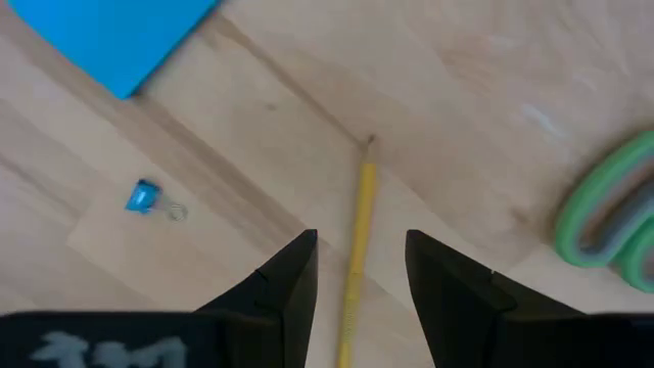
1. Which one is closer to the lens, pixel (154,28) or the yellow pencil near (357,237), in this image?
pixel (154,28)
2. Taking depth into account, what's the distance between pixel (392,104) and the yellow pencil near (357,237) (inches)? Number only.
2.6
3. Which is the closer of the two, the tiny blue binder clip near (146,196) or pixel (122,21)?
pixel (122,21)
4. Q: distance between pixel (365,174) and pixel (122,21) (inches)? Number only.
4.6
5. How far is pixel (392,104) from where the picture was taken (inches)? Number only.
5.6
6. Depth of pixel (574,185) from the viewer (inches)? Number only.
6.0
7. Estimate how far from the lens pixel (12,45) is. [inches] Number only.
5.4
